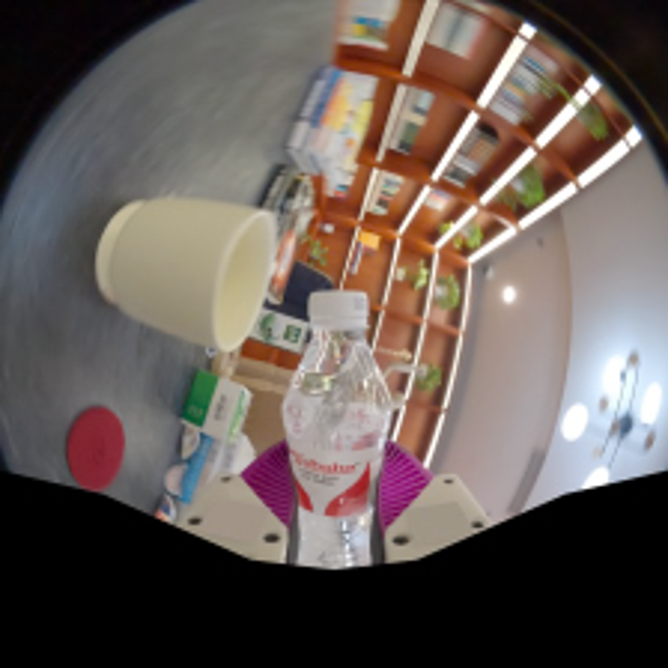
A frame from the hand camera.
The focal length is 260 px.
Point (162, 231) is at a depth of 0.10 m.
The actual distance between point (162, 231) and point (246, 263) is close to 0.07 m.
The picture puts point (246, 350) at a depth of 2.21 m.
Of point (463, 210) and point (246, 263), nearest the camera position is point (246, 263).
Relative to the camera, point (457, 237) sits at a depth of 2.16 m.
